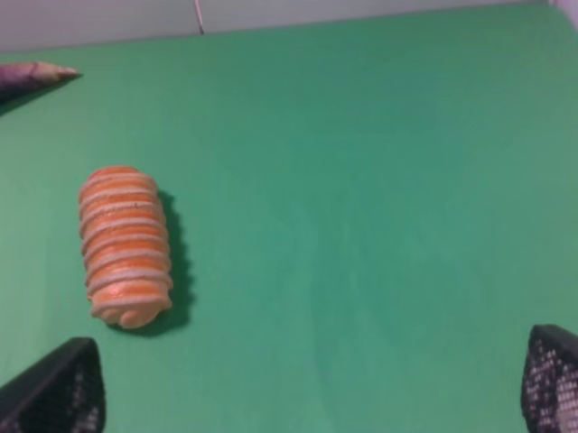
Prompt: For the spot at x=329, y=200 and the spot at x=104, y=113, which is farther from the camera? Format: JSON
Response: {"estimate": "spot at x=104, y=113"}

Prompt: I want to know how far the spot at x=276, y=403 is from the camera. I need it in cm. Format: JSON
Response: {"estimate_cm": 34.6}

Prompt: What's the z-distance of the spot at x=56, y=255 from the camera? I need it in cm. Format: JSON
Response: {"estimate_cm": 44.0}

Prompt: I want to know how far the spot at x=524, y=214 is from the camera. I need it in cm. Format: JSON
Response: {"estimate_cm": 43.3}

Prompt: camera to the spot at x=521, y=115 distance pls
I need it in cm. Format: JSON
Response: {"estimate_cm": 51.3}

